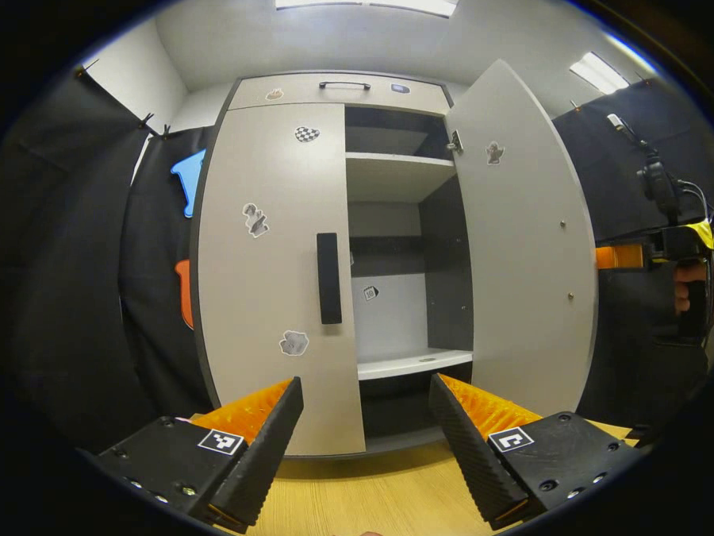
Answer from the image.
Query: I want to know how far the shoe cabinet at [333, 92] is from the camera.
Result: I'd estimate 418 mm.
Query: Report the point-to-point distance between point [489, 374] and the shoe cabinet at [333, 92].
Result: About 713 mm, straight-line.
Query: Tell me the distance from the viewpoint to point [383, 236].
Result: Maybe 715 mm.
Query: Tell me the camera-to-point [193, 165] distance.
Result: 764 mm.
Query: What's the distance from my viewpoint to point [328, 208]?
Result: 386 mm.
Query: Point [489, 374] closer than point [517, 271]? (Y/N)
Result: N
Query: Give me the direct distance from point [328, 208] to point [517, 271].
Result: 311 mm or so.
